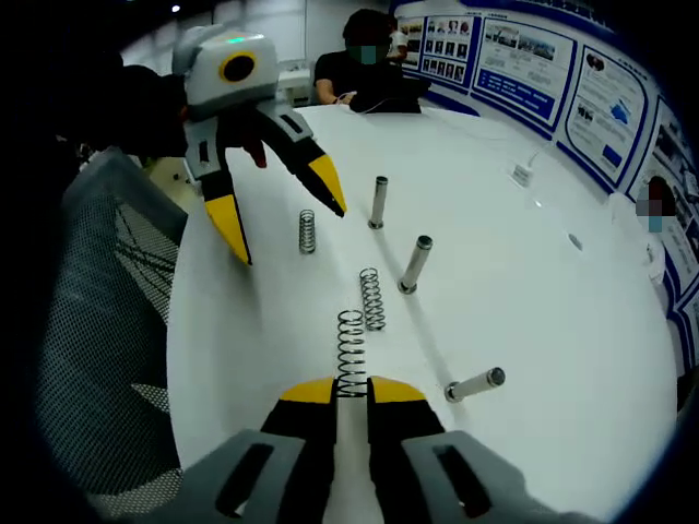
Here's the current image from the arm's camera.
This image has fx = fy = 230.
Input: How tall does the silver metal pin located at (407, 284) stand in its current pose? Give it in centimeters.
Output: About 5.8 centimetres
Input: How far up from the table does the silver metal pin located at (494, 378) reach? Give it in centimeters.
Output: About 5.7 centimetres
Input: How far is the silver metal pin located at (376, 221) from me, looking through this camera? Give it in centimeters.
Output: About 23.3 centimetres
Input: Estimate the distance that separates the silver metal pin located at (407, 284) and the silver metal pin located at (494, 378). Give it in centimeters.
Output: About 10.6 centimetres
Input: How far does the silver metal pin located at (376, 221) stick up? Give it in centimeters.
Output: About 5.7 centimetres
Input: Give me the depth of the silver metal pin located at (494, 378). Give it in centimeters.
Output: About 9.7 centimetres
